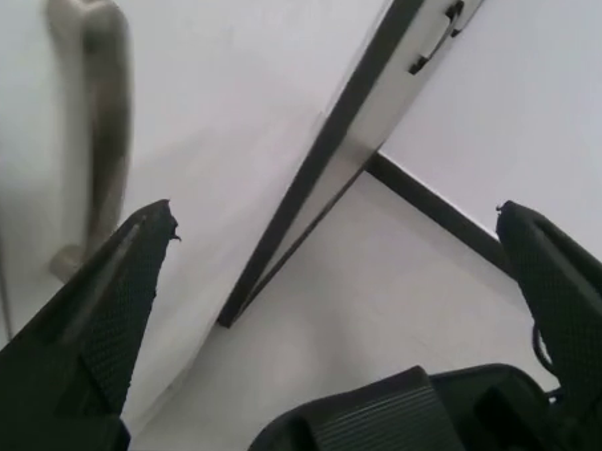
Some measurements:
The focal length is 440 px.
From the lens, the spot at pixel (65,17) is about 12.8 centimetres away.
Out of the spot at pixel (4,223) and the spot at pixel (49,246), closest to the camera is the spot at pixel (4,223).
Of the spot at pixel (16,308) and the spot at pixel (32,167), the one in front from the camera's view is the spot at pixel (32,167).
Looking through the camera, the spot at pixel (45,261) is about 17.6 centimetres away.
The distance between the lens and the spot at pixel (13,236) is 15.3 centimetres.
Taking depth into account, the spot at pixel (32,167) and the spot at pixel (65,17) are 5.1 centimetres apart.
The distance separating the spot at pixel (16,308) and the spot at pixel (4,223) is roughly 4.6 centimetres.
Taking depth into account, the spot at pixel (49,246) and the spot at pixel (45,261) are 0.7 centimetres apart.
